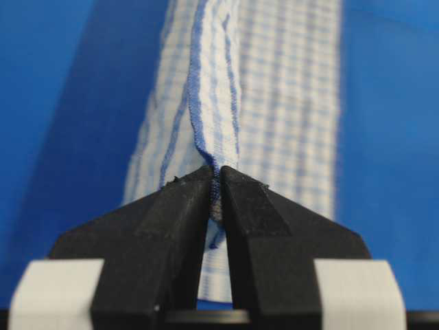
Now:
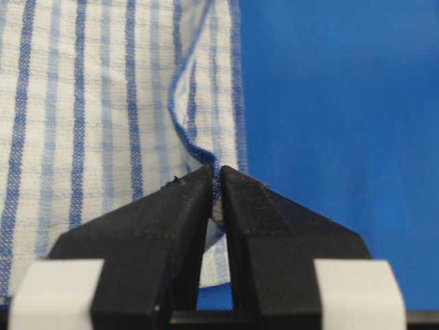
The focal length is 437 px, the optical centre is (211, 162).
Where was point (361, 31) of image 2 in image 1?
[438, 128]
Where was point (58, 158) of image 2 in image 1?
hidden
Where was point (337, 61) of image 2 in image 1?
[417, 149]
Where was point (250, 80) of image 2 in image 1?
[348, 154]
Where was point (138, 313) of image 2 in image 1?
on the gripper
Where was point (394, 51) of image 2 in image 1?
out of view
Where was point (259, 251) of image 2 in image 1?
on the gripper
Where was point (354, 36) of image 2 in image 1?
[431, 132]
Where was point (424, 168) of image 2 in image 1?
out of view
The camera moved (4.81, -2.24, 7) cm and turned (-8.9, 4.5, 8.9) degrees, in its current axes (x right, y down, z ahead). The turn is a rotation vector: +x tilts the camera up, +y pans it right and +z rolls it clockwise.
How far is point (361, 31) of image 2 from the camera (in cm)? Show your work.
In image 1: (438, 128)
Lens distortion: small
Corrected for the turn = (438, 128) rotated by (8.9, -4.5, -8.9) degrees = (389, 29)
Shift in x = 389 - 361 = 28 px
Pixels from centre = 389 - 211 = 178 px
Depth = (focal length * move right - pixels from centre * move ahead) / shift = (437 * 4.81 - 178 * 7) / 28 = (2101.97 - 1246) / 28 = 855.97 / 28 = 30.6 cm
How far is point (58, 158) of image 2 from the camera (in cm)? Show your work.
In image 1: hidden, so can't triangulate
Depth ≈ 21.1 cm
